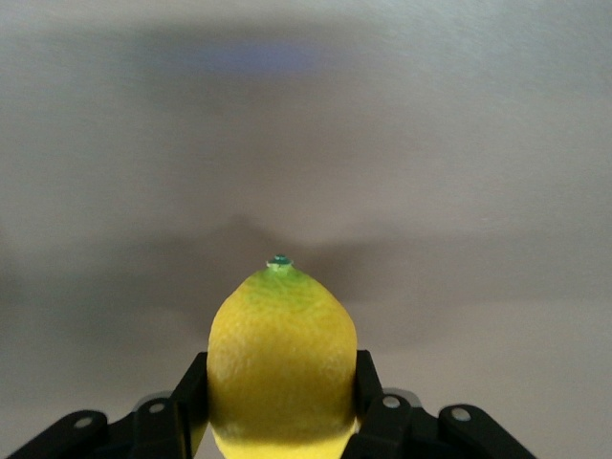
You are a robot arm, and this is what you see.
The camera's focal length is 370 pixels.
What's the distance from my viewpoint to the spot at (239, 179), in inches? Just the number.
7.3
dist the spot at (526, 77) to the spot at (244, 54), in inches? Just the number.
4.7
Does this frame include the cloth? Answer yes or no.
No.
